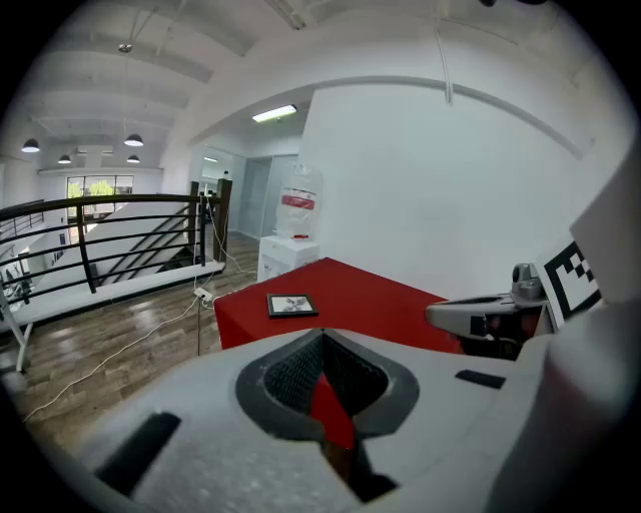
Give the depth of pixel x=260, y=240 relative to the camera. 92.7 cm
Pixel x=255, y=220 — depth? 424.8 cm
Give the depth of pixel x=245, y=309 relative to the camera. 41.4 cm
Give the depth of pixel x=363, y=155 relative to the camera. 88.0 cm
which is nearer, pixel x=291, y=382 or pixel x=436, y=197 pixel x=291, y=382
